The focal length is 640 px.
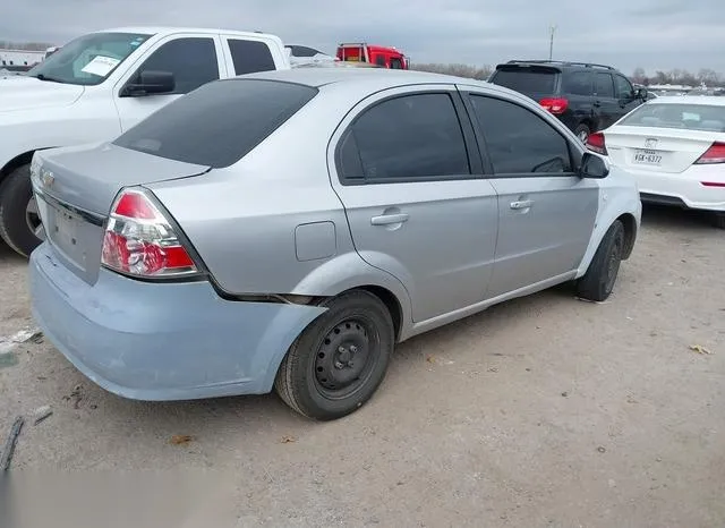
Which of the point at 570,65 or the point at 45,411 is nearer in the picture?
the point at 45,411

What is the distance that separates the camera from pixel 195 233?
253 centimetres

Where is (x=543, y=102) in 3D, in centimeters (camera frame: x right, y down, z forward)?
(343, -307, 1223)

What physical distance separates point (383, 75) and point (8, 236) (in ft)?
10.8

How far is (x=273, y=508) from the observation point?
2623mm

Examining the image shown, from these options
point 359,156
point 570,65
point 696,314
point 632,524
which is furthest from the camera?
point 570,65

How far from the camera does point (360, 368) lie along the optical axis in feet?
10.9

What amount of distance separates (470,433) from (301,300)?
3.61ft

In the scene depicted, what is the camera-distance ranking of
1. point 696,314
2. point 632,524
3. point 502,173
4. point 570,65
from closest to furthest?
1. point 632,524
2. point 502,173
3. point 696,314
4. point 570,65

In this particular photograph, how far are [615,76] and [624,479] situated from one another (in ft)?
43.2

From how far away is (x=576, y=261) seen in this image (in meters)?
4.66

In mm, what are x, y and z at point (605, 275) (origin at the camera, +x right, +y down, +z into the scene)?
(1888, 92, 5000)

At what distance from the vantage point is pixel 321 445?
3.04 meters

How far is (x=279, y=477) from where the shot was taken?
280cm

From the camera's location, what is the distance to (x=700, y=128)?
7.59 metres

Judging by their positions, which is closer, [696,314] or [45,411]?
[45,411]

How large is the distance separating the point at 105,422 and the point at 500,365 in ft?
7.35

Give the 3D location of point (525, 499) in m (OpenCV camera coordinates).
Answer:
(0.69, 1.00, 2.73)

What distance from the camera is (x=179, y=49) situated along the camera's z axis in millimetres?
5934

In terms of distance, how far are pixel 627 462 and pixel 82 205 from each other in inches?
108

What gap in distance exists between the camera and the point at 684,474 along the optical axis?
9.64ft

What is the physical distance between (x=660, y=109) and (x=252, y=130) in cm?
704

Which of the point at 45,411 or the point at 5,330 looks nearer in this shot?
the point at 45,411
